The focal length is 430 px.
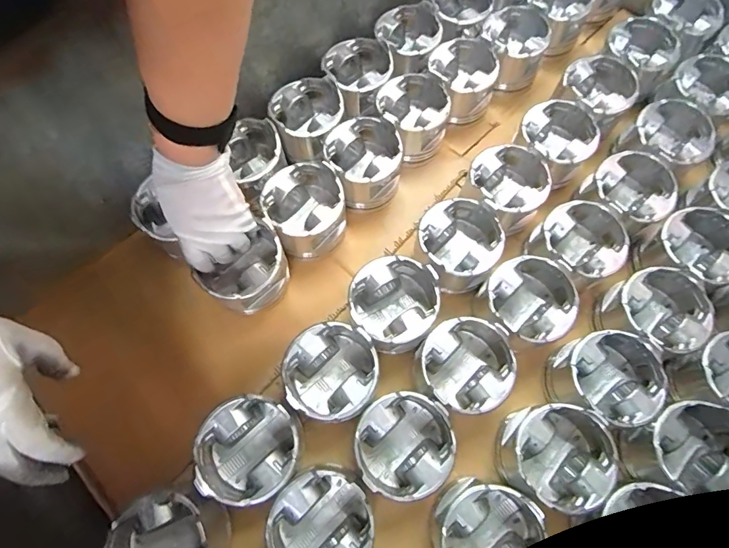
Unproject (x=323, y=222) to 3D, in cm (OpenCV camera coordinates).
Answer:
(-5.0, -6.2, 51.7)

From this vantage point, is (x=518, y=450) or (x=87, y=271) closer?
(x=518, y=450)

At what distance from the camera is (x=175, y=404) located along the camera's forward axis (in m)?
0.537

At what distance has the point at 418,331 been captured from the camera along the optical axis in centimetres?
47.1

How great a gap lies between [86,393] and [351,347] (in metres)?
0.311

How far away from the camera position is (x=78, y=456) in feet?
1.146

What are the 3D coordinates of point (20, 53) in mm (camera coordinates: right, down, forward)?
(-286, -183, 355)

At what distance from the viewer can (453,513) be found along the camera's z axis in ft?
1.346

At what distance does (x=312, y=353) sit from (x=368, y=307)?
0.095 meters

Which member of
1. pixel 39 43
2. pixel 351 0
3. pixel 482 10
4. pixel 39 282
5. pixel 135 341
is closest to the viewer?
pixel 39 43

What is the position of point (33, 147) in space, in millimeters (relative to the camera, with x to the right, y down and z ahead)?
(-322, -123, 415)

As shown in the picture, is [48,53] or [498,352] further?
[498,352]

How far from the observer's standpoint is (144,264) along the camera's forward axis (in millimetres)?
545

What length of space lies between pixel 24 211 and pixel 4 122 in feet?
0.337

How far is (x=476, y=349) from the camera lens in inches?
20.03

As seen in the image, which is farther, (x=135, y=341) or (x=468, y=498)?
(x=135, y=341)

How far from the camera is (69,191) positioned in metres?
0.472

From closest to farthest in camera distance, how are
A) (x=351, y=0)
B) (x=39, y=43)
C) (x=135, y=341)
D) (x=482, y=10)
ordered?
(x=39, y=43), (x=135, y=341), (x=351, y=0), (x=482, y=10)

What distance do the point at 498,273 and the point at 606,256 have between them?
139 mm

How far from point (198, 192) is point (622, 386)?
50.5cm

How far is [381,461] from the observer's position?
46.5 cm

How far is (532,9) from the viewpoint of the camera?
648 mm

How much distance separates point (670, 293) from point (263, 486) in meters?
0.531
